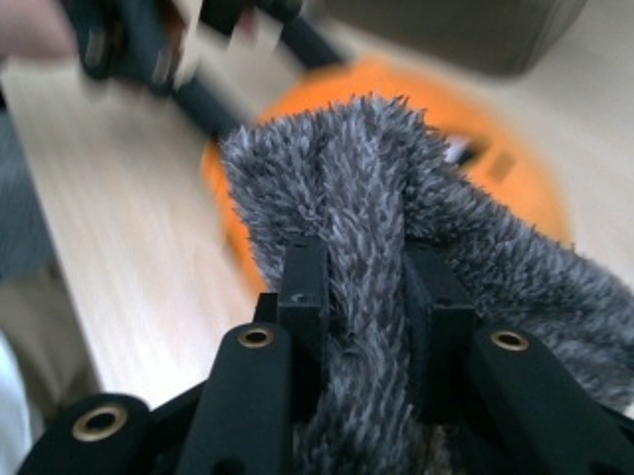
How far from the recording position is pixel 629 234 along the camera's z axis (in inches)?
8.78

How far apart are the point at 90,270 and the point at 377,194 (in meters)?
0.203

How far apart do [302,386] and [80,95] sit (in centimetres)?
34.2

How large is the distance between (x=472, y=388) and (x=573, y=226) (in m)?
0.199

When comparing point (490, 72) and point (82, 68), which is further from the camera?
point (490, 72)

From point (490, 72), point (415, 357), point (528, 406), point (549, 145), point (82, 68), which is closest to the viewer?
point (528, 406)

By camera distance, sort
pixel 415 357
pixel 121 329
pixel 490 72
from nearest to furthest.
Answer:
pixel 415 357 → pixel 121 329 → pixel 490 72

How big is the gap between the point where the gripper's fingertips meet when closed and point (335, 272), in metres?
0.024

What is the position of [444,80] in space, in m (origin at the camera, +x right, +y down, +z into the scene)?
(0.091, -0.112, 0.306)

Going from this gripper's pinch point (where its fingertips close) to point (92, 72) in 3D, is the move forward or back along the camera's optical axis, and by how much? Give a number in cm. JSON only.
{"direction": "forward", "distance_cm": 3.8}

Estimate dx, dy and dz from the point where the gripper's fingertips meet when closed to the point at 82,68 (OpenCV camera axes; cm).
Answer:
(-9.2, -6.7, 3.9)

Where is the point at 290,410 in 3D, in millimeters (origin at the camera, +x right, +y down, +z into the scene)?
(-3, 22, 55)

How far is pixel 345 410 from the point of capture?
2.97 inches

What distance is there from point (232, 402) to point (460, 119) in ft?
0.444

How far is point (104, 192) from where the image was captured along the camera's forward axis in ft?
0.884

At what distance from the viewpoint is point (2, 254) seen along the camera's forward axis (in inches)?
44.26

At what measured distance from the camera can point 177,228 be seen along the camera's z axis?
249 mm

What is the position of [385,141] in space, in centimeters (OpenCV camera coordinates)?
(1.5, -2.1, 9.3)

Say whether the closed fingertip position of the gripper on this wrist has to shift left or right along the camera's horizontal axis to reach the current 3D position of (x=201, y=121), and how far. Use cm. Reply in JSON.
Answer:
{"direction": "left", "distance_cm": 5.2}

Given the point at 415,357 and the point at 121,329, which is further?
the point at 121,329

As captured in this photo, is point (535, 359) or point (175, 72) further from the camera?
point (175, 72)

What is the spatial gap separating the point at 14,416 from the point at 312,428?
27.9cm

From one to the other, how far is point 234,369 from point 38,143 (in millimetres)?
315

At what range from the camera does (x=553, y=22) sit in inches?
10.71

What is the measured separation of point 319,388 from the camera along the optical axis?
7.5cm

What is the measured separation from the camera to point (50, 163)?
28.9 cm

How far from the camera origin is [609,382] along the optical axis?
0.092m
